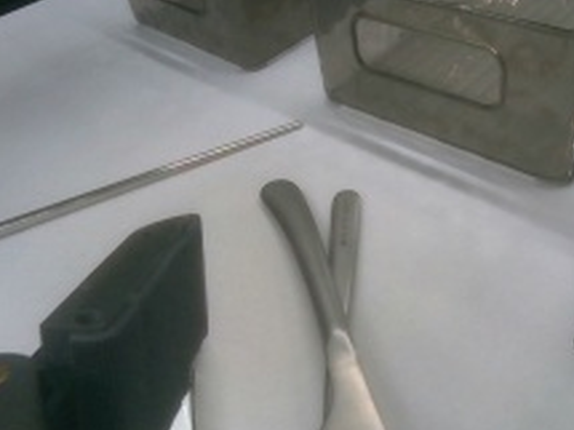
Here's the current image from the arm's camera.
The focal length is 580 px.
(1) What distance is point x=236, y=308 from the camera at? Roughly is fine. Use a full sentence.
Solution: The estimated depth of point x=236, y=308 from the camera is 242 mm.
(2) Please report the distance between the lens and point x=436, y=220. Roughly is fine. Use a full sentence.
Solution: The depth at point x=436, y=220 is 256 mm.
(3) Checking: how far is point x=556, y=110 from my camera right now? Roughly is fine. Use a full sentence.
Solution: The estimated depth of point x=556, y=110 from the camera is 231 mm.
(4) how far point x=556, y=110 from point x=465, y=324
Roughly is fine. Use a full sentence.
Solution: Measured in 3D, the distance from point x=556, y=110 to point x=465, y=324 is 97 mm.
(5) How far is point x=465, y=324 from where the picture was taken? Roughly is fine. Use a full sentence.
Solution: The distance from the camera to point x=465, y=324 is 215 mm.
(6) I need to know which is nearer the camera, point x=44, y=108 or point x=369, y=196. Use a full sentence.
Solution: Of the two, point x=44, y=108 and point x=369, y=196, the one nearest the camera is point x=369, y=196.
(7) Give me the depth of point x=108, y=126. Roughly is fine. Use a full sentence.
Solution: The z-distance from the camera to point x=108, y=126 is 364 mm.
